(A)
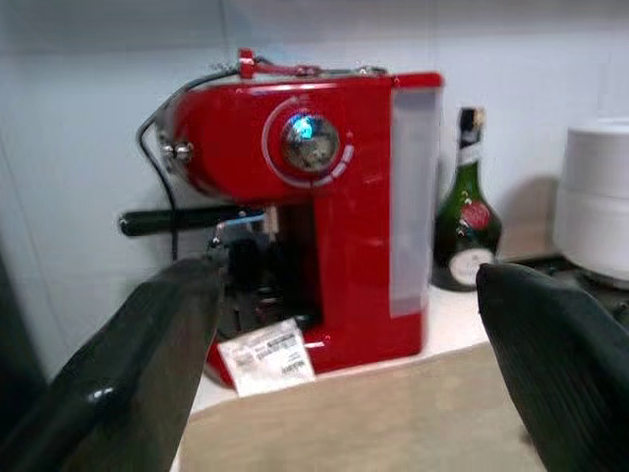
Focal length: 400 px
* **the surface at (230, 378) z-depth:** 15.0 in
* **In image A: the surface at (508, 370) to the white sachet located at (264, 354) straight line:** 12.4 in
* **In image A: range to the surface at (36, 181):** 19.7 in
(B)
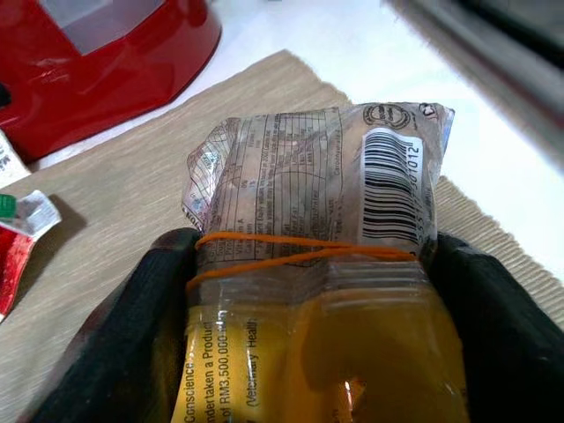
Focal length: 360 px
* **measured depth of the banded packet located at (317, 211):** 3.2 in
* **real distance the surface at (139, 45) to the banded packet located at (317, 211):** 8.6 in
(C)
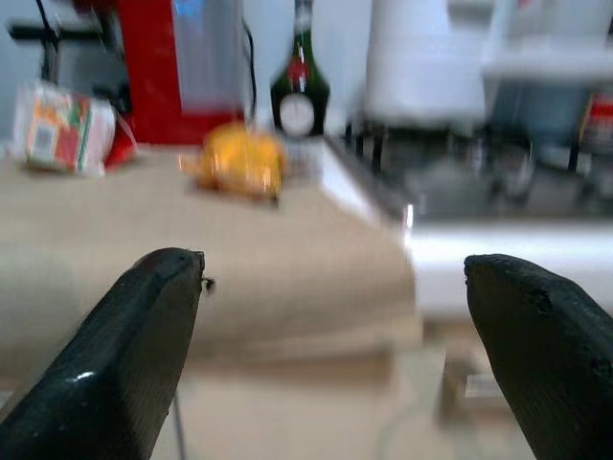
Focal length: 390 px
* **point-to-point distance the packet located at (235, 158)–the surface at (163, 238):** 3.9 in
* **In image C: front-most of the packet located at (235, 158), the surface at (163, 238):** the surface at (163, 238)
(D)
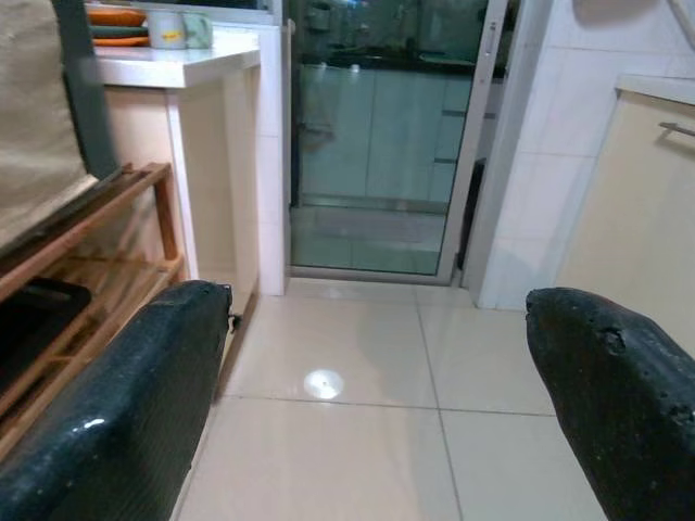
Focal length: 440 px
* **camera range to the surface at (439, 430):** 40.0 in
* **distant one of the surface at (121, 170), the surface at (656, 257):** the surface at (656, 257)
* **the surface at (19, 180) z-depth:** 17.7 in
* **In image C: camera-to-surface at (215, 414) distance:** 10.8 in
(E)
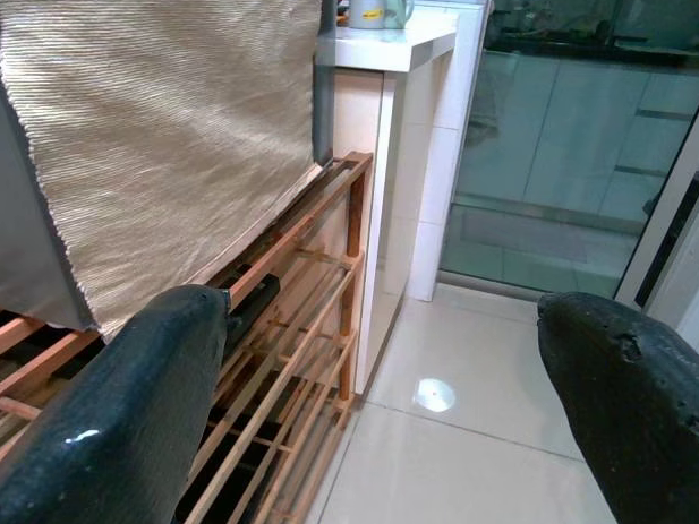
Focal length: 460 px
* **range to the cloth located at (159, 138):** 11.1 in
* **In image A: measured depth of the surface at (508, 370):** 3.4 in
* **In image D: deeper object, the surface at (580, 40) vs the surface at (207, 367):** the surface at (580, 40)
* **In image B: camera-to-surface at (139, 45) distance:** 9.4 in
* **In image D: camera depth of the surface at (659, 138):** 38.5 in
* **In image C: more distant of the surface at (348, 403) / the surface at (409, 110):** the surface at (409, 110)
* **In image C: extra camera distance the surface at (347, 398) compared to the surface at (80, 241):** 1.9 in
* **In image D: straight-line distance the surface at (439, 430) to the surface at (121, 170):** 33.4 in
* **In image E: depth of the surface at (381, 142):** 28.8 in
